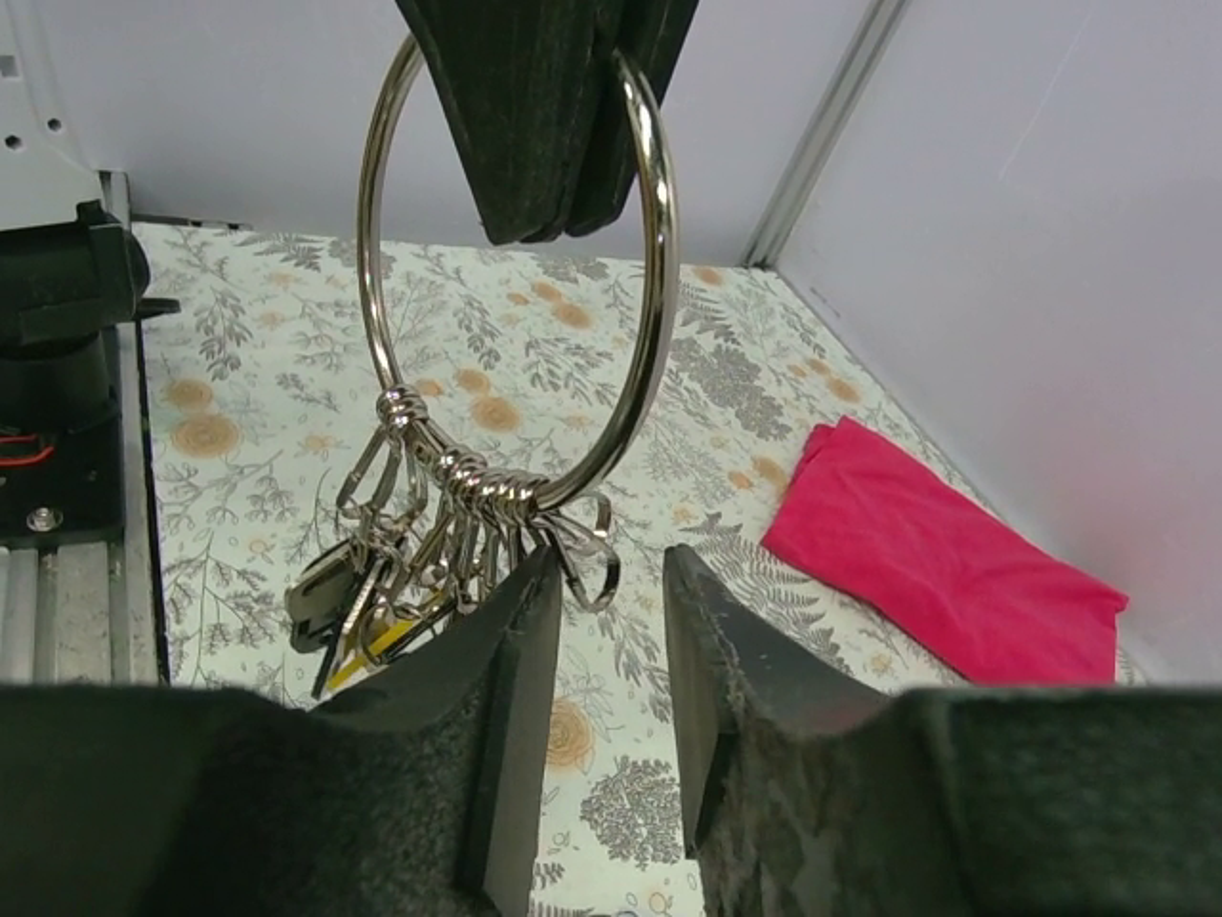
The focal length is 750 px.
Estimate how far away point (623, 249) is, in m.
0.907
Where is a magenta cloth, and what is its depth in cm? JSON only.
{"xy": [867, 520], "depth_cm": 61.2}
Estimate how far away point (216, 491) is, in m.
0.448
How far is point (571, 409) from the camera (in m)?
0.622
